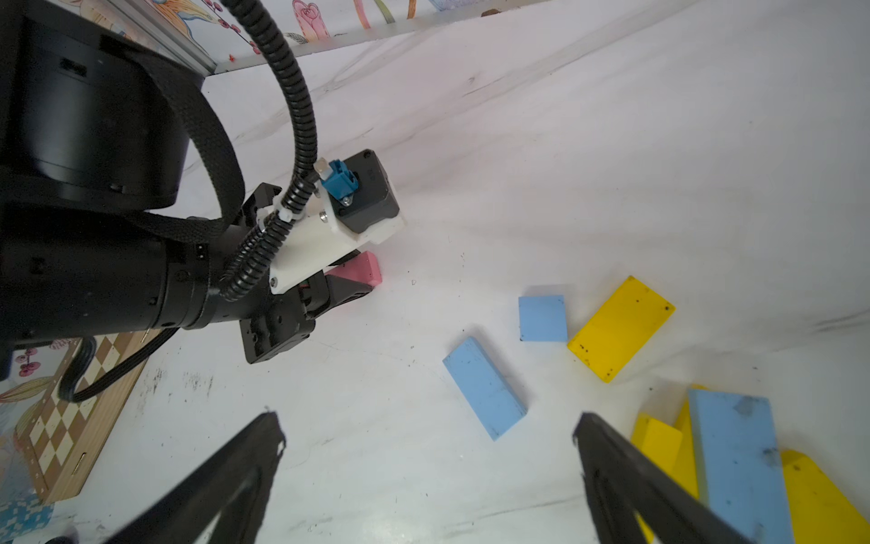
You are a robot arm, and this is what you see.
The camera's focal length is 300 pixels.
<question>Scanning sideways across the image, starting from which edge, left or right, would the yellow oblong block near x=621, y=328 turn up sooner?</question>
<answer>right</answer>
<question>A list of the two items meant to run from right to left was accidentally written left to right. Which item heads that mistaken list, the yellow oblong block near x=621, y=328 or the blue oblong block near x=484, y=387?</question>
<answer>the blue oblong block</answer>
